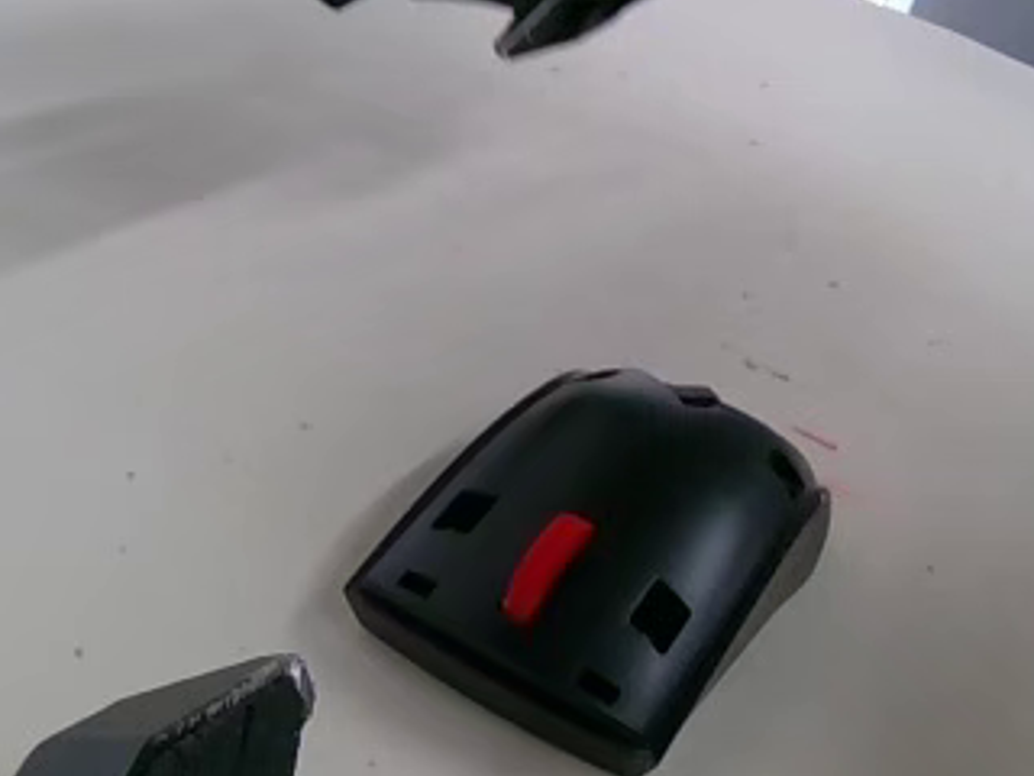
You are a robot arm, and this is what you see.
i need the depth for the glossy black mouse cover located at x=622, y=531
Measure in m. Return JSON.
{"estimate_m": 0.199}
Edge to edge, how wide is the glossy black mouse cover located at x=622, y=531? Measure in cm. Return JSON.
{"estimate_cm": 5.7}
